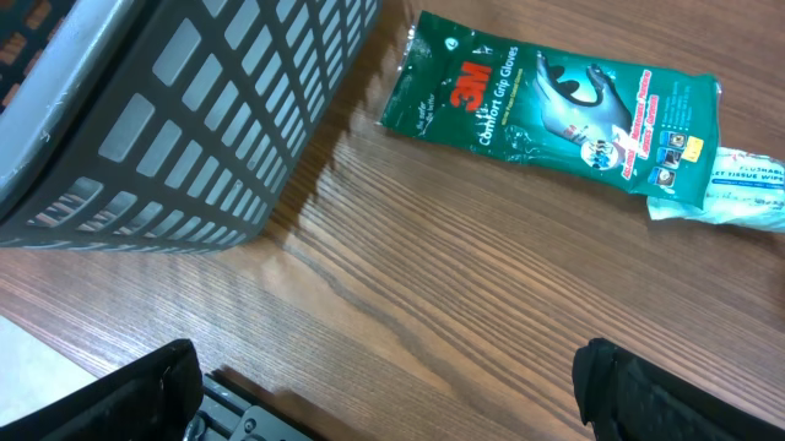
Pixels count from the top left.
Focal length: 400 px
How long is the green packet, as best you can tell? Measure in cm. Return JSON.
Answer: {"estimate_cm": 29.5}
From the camera's point of view, is the grey slatted basket or the green packet farther away? Return JSON.
Answer: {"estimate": "green packet"}
What is the direct line distance between the green packet at (606, 120) and the grey slatted basket at (160, 178)? Measure in cm. Return JSON.
Answer: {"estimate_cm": 36.3}
